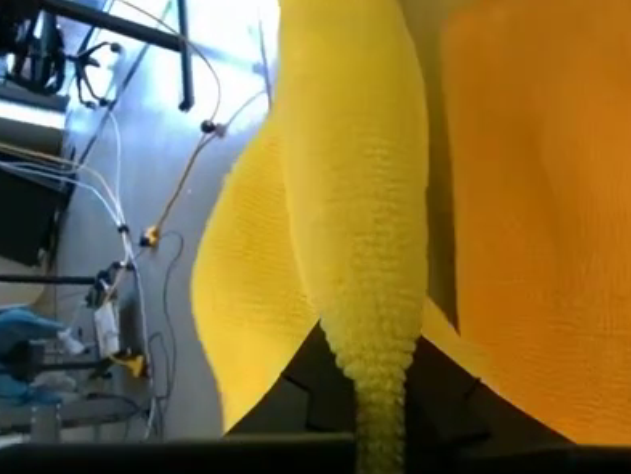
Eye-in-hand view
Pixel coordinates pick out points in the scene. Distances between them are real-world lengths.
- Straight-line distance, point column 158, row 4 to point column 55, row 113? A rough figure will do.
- 177 centimetres
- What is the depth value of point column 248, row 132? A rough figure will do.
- 219 centimetres
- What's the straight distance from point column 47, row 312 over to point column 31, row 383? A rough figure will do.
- 94 centimetres
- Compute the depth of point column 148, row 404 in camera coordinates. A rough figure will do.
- 274 centimetres
